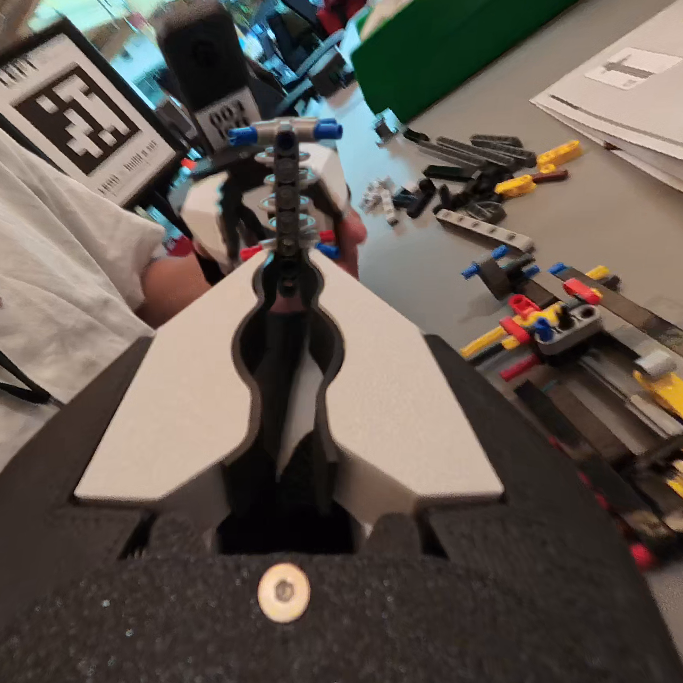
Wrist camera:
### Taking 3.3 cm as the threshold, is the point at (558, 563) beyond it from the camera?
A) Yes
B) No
A

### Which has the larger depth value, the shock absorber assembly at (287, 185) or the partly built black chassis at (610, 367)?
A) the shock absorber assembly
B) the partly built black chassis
B

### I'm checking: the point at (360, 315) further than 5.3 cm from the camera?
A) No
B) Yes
B

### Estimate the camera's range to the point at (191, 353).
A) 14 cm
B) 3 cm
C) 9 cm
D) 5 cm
C

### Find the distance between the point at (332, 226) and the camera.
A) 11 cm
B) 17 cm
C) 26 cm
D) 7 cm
B

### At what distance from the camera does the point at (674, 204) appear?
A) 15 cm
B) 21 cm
B

